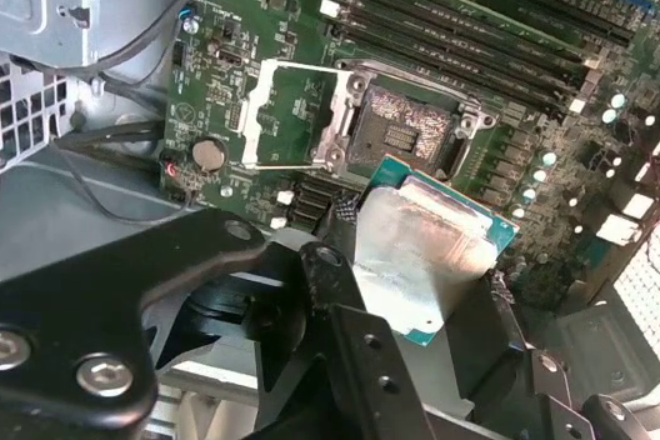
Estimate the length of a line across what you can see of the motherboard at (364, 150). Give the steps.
Physical size ≈ 30.7 cm
Edges: (164, 150), (650, 150)
Size in the image = 650 - 164 = 486 px
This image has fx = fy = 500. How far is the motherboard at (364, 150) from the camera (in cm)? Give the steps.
Depth = focal length · physical size / size in the image = 500 · 30.7 / 486 = 31.6 cm
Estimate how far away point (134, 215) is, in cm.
31.3
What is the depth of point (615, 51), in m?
0.281
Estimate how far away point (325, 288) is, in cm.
10.3
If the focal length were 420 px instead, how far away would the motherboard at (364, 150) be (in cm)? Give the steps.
Depth = focal length · physical size / size in the image = 420 · 30.7 / 486 = 26.5 cm
